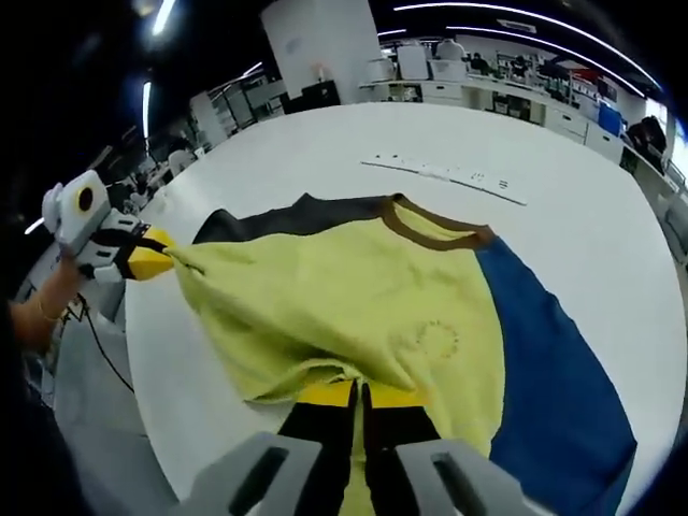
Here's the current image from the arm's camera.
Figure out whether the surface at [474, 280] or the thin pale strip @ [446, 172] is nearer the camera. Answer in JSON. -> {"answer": "surface at [474, 280]"}
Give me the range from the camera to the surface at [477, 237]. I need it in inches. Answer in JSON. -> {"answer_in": 8.7}
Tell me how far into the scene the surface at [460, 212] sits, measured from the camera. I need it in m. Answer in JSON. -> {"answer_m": 0.257}
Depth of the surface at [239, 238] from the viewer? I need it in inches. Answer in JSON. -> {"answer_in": 12.2}
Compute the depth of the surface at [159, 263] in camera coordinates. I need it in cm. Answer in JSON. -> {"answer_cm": 14.2}
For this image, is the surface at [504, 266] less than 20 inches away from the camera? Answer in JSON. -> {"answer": true}
